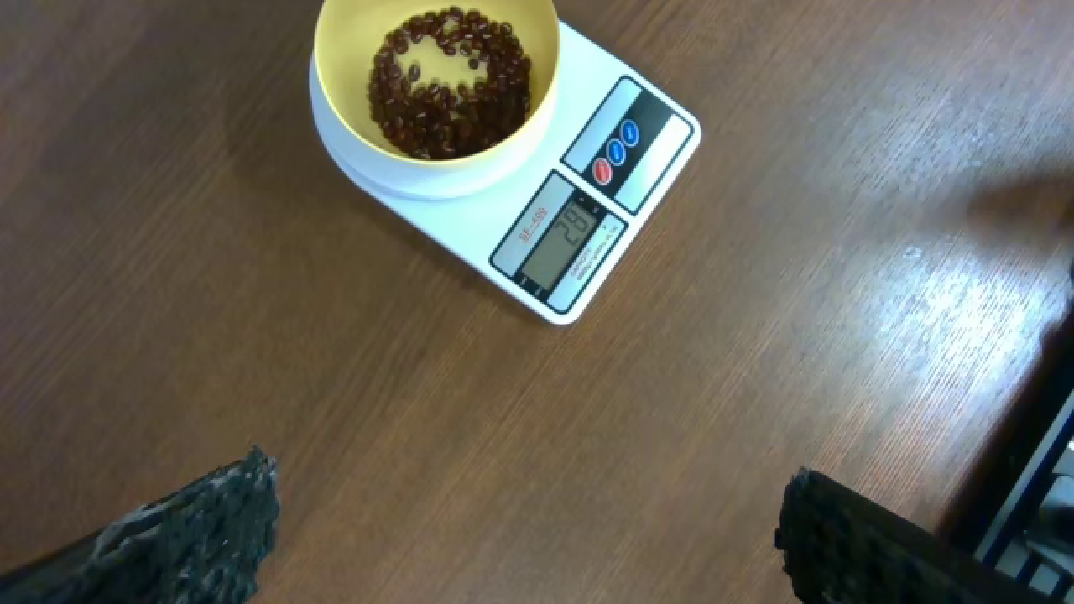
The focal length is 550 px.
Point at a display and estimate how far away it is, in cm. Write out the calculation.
Position in the image: (568, 234)
Opposite edges: (533, 281), (584, 211)
Size in pixels = √((584 − 533)² + (281 − 211)²) = 87 px
Physical size ≈ 5.1 cm
Depth = focal length × physical size / size in pixels = 550 × 5.1 / 87 = 32.2 cm
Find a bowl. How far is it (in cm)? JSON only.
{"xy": [390, 168], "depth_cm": 27.1}
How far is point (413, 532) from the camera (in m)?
0.321
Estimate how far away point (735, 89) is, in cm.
34.9
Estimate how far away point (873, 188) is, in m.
0.343
